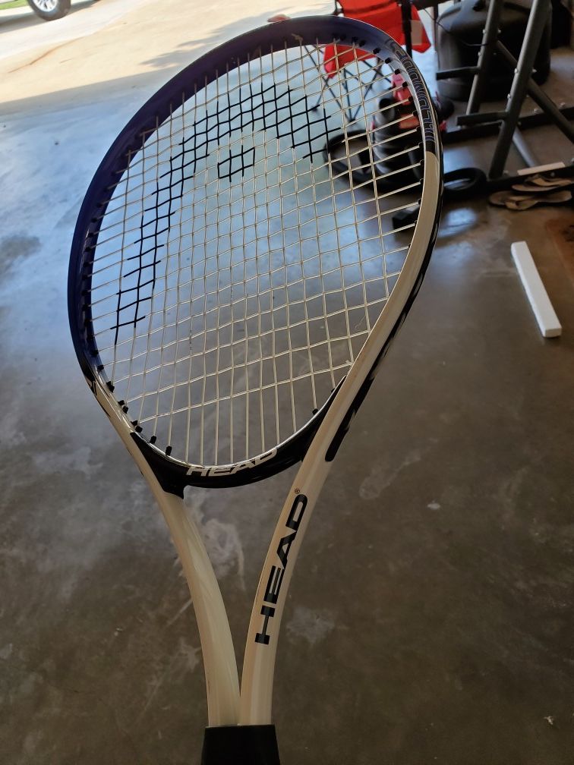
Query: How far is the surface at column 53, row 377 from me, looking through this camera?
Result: 2.82 m
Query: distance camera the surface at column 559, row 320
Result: 2.60 m
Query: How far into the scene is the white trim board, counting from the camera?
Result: 2.67 m
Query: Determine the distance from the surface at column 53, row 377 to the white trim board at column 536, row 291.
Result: 1.34 m
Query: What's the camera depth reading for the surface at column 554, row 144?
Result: 3.40 m
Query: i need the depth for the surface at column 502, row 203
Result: 3.07 m
